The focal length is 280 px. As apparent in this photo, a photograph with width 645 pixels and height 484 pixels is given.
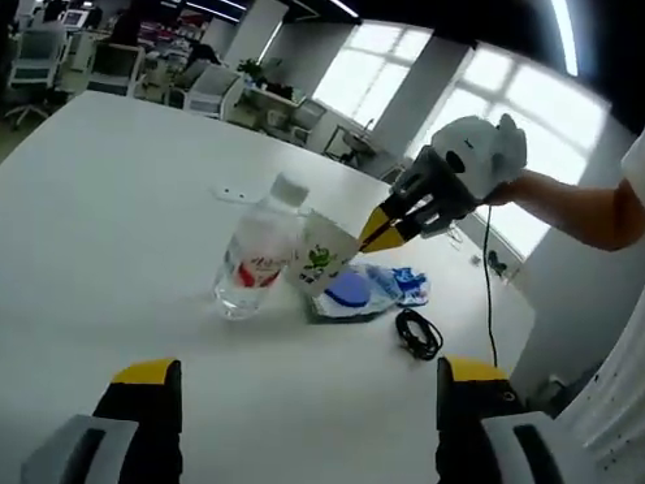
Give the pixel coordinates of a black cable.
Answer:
(415, 333)

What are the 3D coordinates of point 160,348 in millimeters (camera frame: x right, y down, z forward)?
(-156, 103, 217)

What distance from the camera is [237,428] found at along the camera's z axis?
196 millimetres

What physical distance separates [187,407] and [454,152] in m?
0.32

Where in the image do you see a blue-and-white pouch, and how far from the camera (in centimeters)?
(356, 289), 46.8 centimeters

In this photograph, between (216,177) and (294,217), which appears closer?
(294,217)

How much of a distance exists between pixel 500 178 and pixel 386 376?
29.1 cm

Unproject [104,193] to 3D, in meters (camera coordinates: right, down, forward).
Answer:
(-0.337, -0.076, 0.321)

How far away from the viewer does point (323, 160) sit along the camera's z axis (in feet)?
4.00

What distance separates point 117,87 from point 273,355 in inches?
92.79

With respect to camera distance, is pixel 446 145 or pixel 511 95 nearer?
pixel 446 145

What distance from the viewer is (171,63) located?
6.976ft

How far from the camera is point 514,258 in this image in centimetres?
193.2

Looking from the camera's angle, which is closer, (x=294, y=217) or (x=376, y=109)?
(x=294, y=217)

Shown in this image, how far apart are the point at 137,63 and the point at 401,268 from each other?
2.25 metres

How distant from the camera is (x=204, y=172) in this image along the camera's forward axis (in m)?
0.54

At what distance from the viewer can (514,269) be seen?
1.44 meters

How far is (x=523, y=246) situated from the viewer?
6.288 feet

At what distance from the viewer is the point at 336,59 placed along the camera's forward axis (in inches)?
154.95
